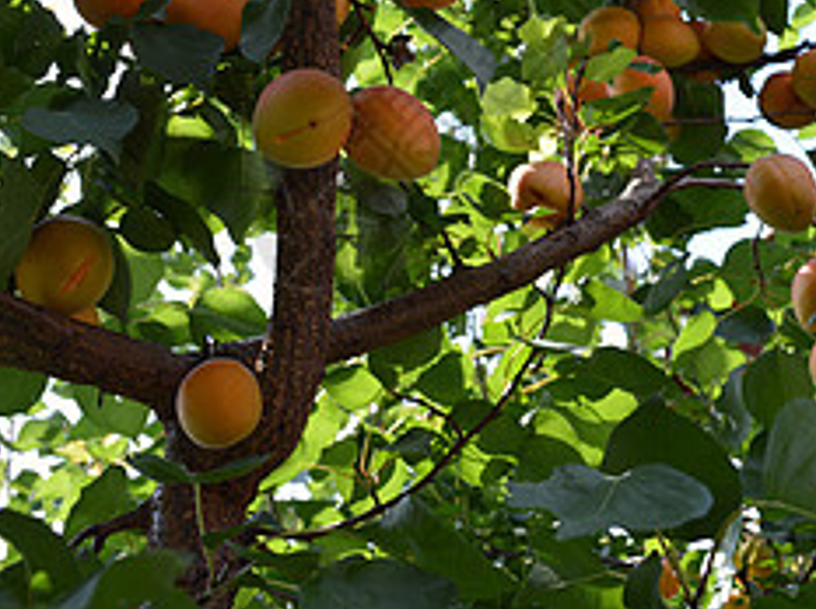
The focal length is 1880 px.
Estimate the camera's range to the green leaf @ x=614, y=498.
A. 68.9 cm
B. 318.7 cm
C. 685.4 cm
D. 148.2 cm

A. 68.9 cm

